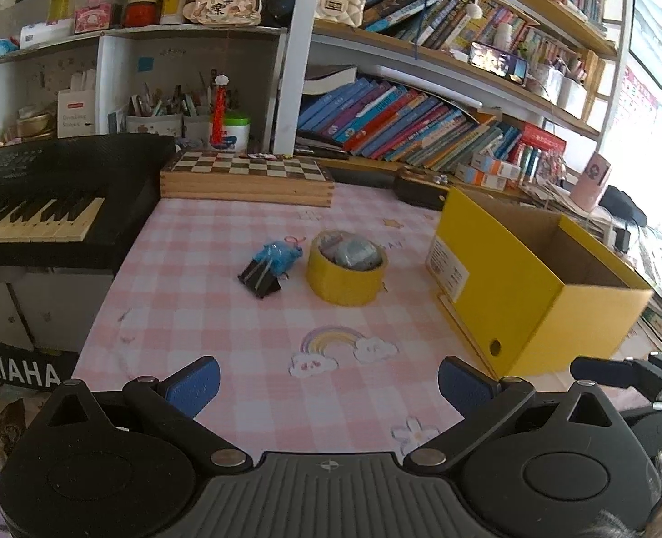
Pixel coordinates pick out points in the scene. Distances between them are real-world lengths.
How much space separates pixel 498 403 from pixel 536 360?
263mm

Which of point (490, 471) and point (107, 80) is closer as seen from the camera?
point (490, 471)

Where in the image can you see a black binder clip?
(259, 277)

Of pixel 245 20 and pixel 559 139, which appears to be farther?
pixel 559 139

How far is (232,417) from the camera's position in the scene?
216mm

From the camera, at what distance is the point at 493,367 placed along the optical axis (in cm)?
30.2

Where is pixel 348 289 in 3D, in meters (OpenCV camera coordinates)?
(0.017, 0.020, 0.339)

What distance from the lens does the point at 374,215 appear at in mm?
576

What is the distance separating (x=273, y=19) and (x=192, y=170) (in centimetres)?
36.9

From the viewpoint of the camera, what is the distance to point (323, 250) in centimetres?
35.3

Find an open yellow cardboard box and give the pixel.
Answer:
(536, 294)

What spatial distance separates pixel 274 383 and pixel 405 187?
1.671ft

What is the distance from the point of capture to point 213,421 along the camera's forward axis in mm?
210

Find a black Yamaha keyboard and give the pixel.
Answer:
[36,203]

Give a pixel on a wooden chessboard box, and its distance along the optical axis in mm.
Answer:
[247, 181], 512 mm

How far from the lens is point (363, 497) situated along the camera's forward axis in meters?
0.05

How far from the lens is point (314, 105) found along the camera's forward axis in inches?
26.85

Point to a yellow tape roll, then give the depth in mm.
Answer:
(346, 267), 335 mm

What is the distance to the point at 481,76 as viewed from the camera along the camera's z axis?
635mm

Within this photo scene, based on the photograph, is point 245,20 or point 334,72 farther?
point 334,72

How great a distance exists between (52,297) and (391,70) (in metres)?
1.07

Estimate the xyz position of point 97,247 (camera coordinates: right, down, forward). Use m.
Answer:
(-0.286, -0.028, 0.346)
